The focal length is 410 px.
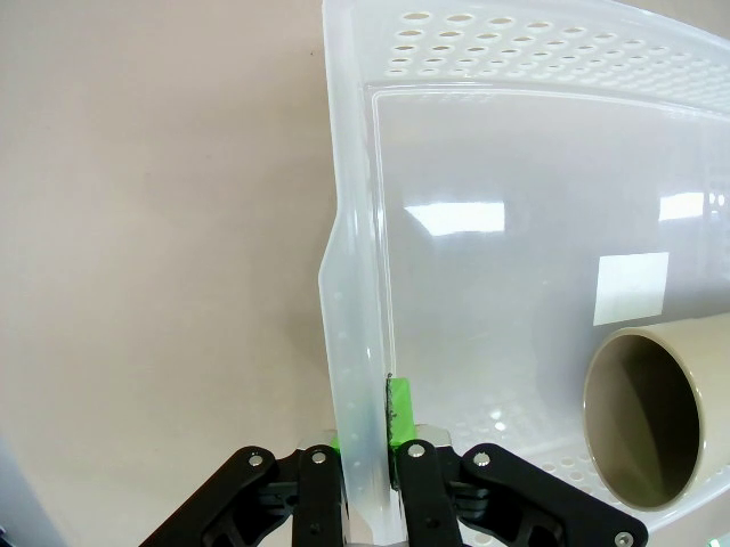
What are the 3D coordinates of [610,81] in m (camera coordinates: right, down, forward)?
(0.107, -0.086, 0.143)

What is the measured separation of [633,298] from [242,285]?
20.9 centimetres

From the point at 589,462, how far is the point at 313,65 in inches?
10.84

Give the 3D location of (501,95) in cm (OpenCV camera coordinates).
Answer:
(6.0, -8.0, 16.1)

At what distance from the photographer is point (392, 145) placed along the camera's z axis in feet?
0.575

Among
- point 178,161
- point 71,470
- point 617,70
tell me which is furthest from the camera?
point 71,470

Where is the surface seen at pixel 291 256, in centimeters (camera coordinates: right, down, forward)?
(-3.5, -1.1, 19.7)

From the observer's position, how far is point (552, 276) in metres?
0.189

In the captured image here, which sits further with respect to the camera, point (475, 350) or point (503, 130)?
point (475, 350)

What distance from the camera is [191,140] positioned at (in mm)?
182

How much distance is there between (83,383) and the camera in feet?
0.747

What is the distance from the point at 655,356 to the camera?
188 mm

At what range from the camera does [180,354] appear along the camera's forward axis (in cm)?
21.6

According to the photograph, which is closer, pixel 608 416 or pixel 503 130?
pixel 503 130

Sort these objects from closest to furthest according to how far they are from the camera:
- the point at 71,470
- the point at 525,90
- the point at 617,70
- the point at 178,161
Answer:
the point at 617,70
the point at 525,90
the point at 178,161
the point at 71,470

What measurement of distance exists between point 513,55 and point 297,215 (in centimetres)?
11.8

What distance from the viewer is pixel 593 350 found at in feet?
0.655

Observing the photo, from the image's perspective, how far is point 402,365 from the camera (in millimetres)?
208

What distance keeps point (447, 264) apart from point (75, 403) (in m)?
0.265

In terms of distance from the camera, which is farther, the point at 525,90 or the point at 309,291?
the point at 309,291

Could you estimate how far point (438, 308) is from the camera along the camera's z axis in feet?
0.649

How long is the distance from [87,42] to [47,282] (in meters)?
0.148

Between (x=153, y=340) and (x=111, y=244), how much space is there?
6.0cm
